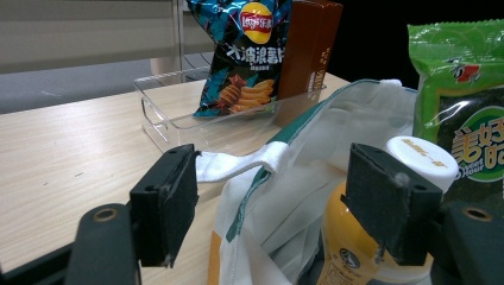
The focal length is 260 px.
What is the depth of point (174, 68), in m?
1.749
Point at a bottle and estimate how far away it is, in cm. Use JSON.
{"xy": [358, 249], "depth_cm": 12.9}
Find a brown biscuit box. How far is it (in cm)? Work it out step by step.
Location: (306, 54)
Edges: (284, 59), (326, 66)
Span in the image = √((326 − 284)² + (66 − 59)²) = 43 px
Physical span ≈ 6.3 cm
Distance = focal length × physical span ÷ span in the image = 260 × 6.3 ÷ 43 = 38.1 cm
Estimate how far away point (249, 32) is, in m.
0.354
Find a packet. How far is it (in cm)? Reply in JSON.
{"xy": [464, 107], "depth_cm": 17.3}
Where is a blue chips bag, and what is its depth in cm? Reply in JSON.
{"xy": [246, 61], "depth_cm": 37.0}
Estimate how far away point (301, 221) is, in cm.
27.7
